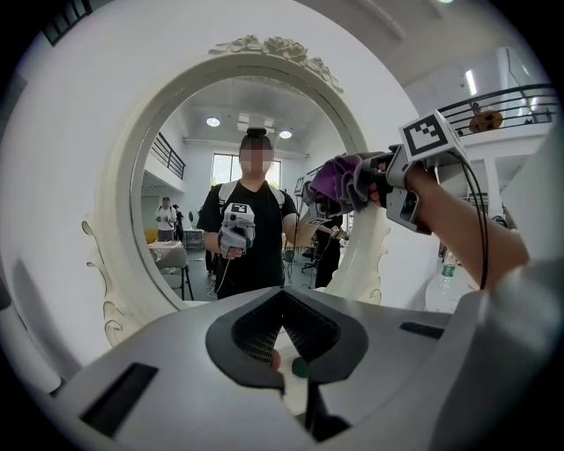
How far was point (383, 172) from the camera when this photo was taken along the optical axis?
0.588 feet

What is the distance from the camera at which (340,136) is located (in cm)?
29.2

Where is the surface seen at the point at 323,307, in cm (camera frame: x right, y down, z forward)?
(2.6, 5.1, 7.1)

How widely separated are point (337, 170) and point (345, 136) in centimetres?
12.3

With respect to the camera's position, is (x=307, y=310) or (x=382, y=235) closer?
(x=307, y=310)

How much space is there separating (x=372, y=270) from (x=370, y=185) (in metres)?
0.198

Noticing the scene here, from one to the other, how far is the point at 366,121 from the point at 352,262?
350 millimetres

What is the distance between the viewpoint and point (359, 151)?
27.1cm

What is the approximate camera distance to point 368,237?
0.866 ft

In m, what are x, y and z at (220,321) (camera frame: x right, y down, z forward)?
(-0.032, 0.051, 0.057)

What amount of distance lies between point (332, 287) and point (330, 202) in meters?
0.202

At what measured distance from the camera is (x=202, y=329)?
0.158 feet

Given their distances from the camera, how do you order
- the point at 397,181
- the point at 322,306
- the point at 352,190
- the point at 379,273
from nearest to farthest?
the point at 322,306
the point at 397,181
the point at 352,190
the point at 379,273

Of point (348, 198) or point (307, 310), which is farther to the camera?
point (348, 198)

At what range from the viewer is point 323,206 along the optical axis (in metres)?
0.305

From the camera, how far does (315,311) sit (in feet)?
0.225

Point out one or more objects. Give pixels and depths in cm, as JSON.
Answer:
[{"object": "cloth", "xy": [340, 181], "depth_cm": 25.4}]

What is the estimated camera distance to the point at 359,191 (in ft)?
0.760
